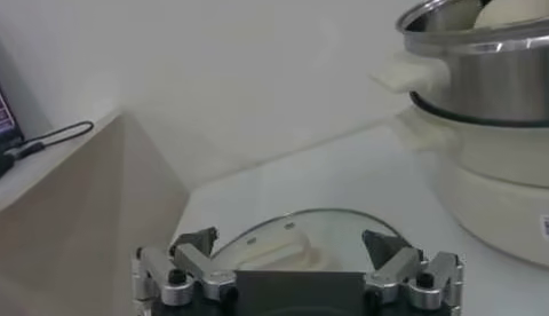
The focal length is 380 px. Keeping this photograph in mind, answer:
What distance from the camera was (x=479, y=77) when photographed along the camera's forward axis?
0.27 meters

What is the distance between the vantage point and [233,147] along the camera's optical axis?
2.377ft

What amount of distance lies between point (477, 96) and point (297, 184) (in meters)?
0.36

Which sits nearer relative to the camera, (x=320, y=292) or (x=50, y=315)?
(x=320, y=292)

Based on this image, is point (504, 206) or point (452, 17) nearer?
point (504, 206)

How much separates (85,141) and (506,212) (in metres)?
0.53

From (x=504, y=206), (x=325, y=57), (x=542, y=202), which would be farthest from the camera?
(x=325, y=57)

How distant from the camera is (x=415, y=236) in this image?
0.42 metres

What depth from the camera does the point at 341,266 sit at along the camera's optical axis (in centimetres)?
42.1

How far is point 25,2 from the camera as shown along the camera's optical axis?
62.0 centimetres

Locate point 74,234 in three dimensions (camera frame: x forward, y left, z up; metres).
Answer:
(0.813, 0.430, -0.163)

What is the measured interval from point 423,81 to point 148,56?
0.51m

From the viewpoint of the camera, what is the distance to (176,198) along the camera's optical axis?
2.556 feet

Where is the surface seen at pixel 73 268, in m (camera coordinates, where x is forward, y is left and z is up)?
(0.853, 0.452, -0.248)

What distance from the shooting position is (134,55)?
654 mm

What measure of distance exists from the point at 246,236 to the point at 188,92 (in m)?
0.30

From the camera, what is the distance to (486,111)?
0.28 m

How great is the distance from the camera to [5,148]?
621 mm

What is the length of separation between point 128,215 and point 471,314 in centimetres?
67.4

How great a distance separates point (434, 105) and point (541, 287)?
7.00 inches

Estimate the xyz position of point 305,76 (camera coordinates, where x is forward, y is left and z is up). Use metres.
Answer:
(0.660, -0.056, 0.145)

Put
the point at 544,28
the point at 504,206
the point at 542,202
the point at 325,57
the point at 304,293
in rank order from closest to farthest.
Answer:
the point at 304,293 < the point at 544,28 < the point at 542,202 < the point at 504,206 < the point at 325,57
